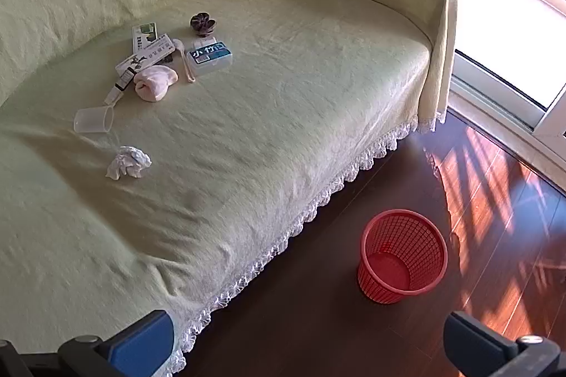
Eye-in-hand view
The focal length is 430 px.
the red basket real width (cm) = 21.4
the red basket depth estimate (cm) = 109.7
